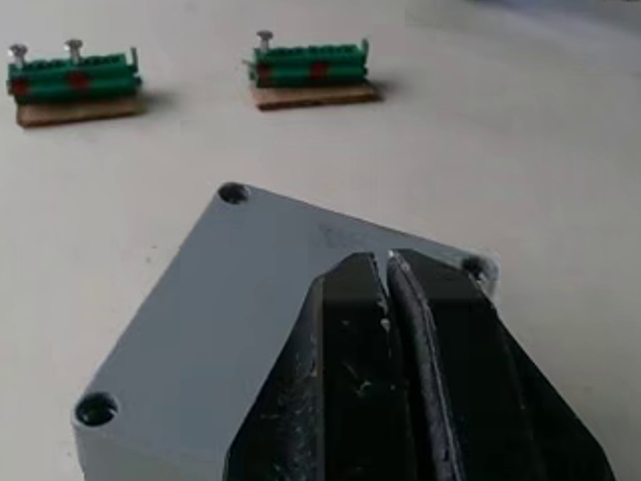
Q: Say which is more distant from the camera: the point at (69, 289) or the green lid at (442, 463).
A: I can't find the green lid in this picture.
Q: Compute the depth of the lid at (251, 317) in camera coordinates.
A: Its depth is about 17.0 cm.
